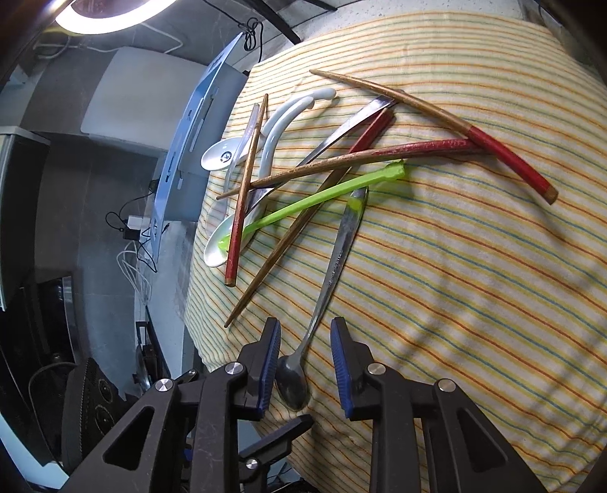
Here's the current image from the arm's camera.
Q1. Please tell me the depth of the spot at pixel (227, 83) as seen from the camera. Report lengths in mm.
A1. The spot at pixel (227, 83) sits about 249 mm away.

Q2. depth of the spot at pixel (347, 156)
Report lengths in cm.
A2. I'd say 11.8 cm.

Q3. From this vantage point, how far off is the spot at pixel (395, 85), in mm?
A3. Roughly 110 mm from the viewpoint.

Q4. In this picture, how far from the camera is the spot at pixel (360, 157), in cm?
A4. About 11.3 cm from the camera.

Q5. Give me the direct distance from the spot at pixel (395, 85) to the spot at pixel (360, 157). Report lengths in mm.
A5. About 65 mm apart.

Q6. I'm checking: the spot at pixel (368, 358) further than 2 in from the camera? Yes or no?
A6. Yes.

